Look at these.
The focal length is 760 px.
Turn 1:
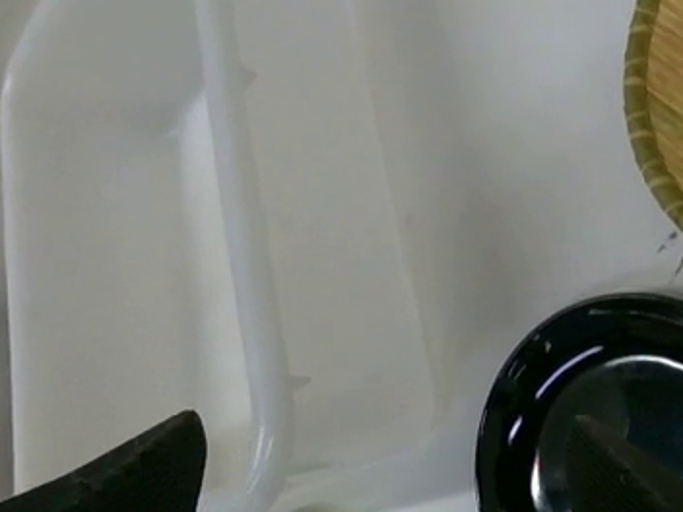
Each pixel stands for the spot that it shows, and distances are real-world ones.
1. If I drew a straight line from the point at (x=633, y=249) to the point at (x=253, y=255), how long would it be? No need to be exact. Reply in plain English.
Around 157 millimetres, point to point.
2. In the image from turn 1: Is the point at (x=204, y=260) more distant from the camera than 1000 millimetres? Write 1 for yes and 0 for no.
0
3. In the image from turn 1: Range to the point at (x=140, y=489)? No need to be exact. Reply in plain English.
The depth is 116 millimetres.
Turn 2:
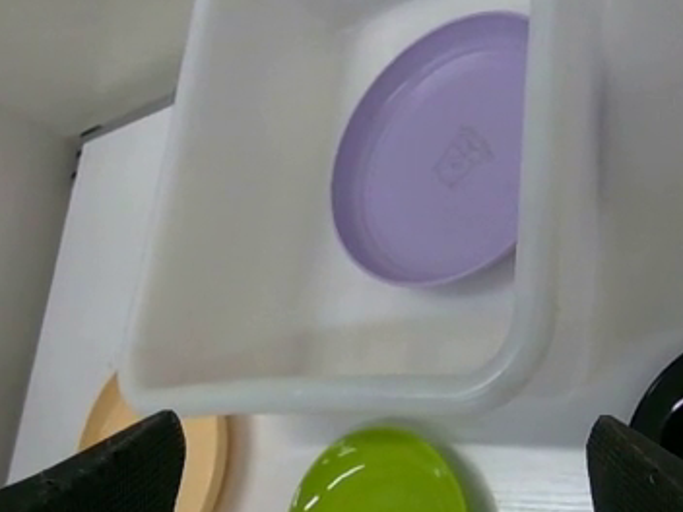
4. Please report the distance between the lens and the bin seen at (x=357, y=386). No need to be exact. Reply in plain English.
363 millimetres.
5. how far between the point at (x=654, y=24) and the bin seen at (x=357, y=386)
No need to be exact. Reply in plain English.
297 millimetres
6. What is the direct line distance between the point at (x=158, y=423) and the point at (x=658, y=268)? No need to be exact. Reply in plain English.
Roughly 344 millimetres in a straight line.
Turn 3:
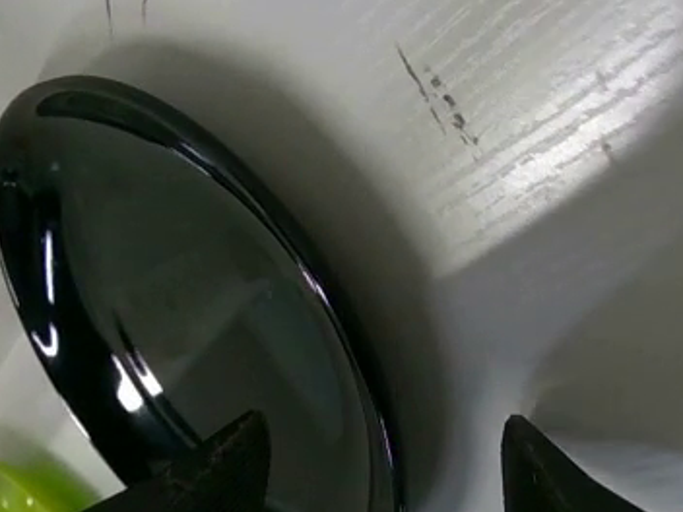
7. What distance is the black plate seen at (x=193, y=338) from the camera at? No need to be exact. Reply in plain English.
The black plate seen at (x=193, y=338) sits about 209 millimetres away.
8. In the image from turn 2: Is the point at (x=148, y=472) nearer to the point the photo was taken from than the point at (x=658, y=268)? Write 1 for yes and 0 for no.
1
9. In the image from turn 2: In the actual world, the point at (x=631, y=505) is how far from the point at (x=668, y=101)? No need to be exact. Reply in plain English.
I'd say 386 millimetres.
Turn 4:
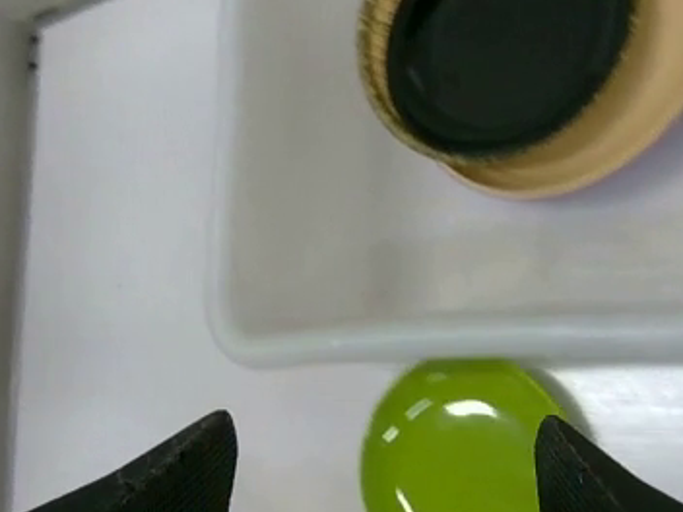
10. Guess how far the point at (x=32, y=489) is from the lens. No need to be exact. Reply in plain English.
Close to 745 millimetres.
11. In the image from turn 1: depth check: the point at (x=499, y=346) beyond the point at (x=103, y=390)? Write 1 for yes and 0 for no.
0
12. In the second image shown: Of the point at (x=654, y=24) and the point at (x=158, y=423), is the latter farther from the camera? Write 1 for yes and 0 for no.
0
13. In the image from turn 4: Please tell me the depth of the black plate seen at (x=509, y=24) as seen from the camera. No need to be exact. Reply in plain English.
The black plate seen at (x=509, y=24) sits about 448 millimetres away.
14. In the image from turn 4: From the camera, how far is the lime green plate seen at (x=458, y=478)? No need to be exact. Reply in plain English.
About 453 millimetres.
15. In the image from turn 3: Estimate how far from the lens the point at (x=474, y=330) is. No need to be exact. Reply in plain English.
Roughly 143 millimetres.
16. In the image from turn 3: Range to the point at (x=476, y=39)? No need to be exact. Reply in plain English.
It's about 118 millimetres away.
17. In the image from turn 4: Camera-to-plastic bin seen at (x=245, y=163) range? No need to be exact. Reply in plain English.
Maybe 461 millimetres.
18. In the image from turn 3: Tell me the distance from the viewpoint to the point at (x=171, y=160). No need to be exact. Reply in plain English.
168 millimetres.
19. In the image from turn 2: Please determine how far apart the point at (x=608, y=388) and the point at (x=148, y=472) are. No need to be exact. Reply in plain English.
Roughly 332 millimetres in a straight line.
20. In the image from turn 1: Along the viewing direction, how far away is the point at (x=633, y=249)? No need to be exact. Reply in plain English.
Roughly 310 millimetres.
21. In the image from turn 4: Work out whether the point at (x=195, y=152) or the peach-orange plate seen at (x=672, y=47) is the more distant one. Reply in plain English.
The point at (x=195, y=152) is the more distant one.
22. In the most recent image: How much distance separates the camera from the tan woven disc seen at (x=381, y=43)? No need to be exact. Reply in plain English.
497 millimetres.
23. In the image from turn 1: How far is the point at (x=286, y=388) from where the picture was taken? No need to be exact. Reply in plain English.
Close to 291 millimetres.
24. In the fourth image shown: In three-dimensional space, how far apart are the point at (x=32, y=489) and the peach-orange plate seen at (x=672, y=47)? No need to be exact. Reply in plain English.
Close to 677 millimetres.
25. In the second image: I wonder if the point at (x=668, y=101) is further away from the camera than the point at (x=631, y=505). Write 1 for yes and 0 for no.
1
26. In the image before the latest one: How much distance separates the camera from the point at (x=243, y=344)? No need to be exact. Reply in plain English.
Roughly 194 millimetres from the viewpoint.
